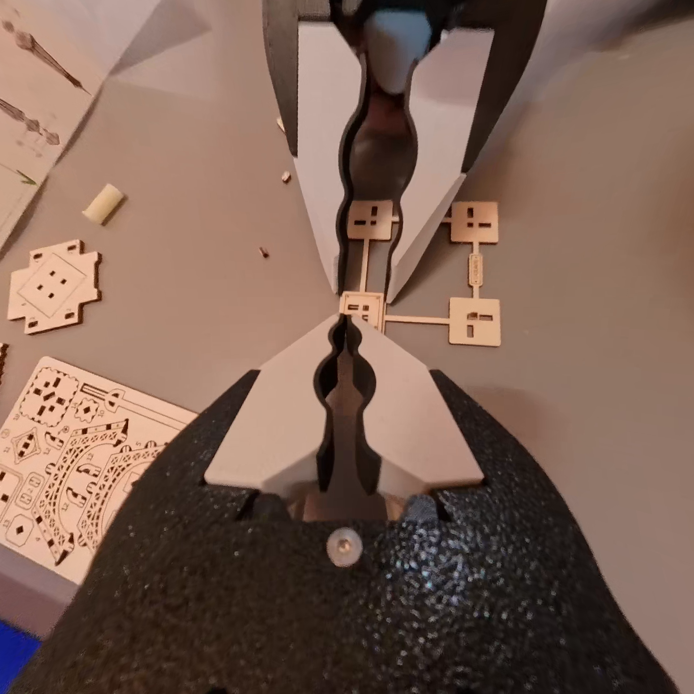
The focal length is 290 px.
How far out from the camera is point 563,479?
0.13 metres

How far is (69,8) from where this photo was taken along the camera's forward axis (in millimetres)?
193

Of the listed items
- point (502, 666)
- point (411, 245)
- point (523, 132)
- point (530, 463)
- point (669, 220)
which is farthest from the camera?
point (523, 132)

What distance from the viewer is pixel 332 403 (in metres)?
0.15

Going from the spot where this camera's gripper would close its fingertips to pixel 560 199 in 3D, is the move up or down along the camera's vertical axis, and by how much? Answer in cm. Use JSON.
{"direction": "up", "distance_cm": 7.0}

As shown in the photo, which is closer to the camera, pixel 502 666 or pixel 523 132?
pixel 502 666

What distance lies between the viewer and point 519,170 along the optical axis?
173mm

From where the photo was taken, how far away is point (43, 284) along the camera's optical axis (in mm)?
181

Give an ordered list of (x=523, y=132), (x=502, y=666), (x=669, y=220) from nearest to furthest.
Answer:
(x=502, y=666)
(x=669, y=220)
(x=523, y=132)

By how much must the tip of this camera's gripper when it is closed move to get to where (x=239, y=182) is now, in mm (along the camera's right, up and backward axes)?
(-70, 93, -37)

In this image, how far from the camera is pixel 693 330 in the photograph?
0.469 ft

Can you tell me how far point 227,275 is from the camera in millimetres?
175

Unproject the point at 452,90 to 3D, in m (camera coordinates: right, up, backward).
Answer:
(0.038, 0.093, -0.106)

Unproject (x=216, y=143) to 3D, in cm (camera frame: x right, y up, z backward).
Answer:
(-8.9, 13.9, -19.9)

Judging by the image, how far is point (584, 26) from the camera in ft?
0.63

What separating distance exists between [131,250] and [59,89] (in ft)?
0.44

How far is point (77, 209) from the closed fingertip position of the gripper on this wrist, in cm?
20.3

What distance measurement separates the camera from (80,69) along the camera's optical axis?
8.20 inches

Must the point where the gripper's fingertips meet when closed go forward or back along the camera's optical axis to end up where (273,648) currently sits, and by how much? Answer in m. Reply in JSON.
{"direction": "back", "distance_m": 0.113}

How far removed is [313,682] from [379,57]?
0.611 ft

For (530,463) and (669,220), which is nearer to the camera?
(530,463)

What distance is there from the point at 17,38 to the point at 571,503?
1.349 ft

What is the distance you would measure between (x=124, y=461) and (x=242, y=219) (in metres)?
0.15

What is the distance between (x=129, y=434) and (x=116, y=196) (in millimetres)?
153

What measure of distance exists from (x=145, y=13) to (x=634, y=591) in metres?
0.43

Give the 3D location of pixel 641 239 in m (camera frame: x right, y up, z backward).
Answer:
(0.158, 0.058, -0.156)

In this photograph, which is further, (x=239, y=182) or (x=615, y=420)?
(x=239, y=182)
